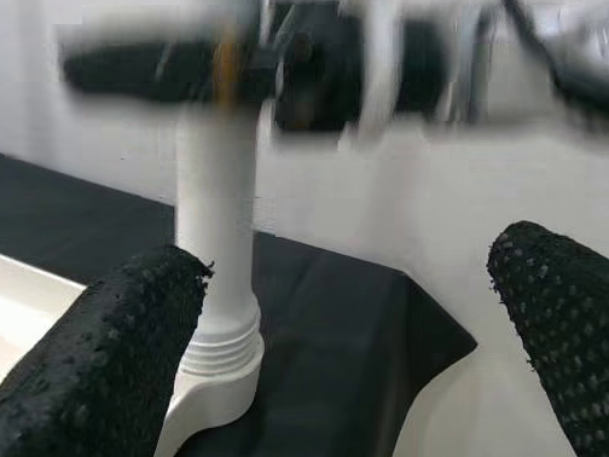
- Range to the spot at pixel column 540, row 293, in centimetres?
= 8.5
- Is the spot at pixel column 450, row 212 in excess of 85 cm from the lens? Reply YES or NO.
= NO
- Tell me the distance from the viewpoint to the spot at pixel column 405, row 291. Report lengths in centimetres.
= 49.8
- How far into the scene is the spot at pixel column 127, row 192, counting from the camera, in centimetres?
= 59.3
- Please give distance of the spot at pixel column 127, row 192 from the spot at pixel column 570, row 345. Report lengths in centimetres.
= 58.0
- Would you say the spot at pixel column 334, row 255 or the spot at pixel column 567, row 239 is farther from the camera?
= spot at pixel column 334, row 255
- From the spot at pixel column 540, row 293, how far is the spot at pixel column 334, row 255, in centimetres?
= 43.5
